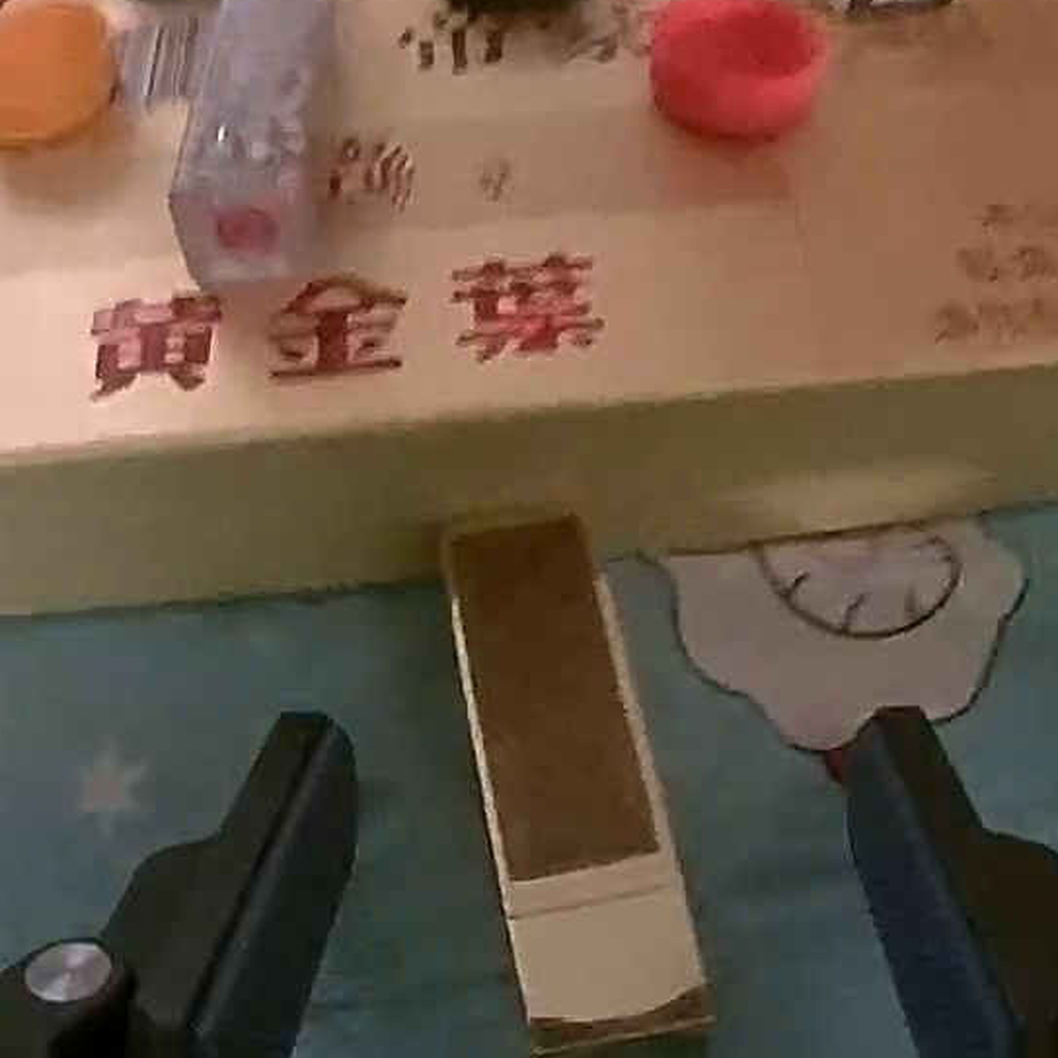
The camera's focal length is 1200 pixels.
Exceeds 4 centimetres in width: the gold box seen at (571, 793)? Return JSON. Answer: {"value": false}
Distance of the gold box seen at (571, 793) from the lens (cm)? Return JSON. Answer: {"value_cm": 11.4}
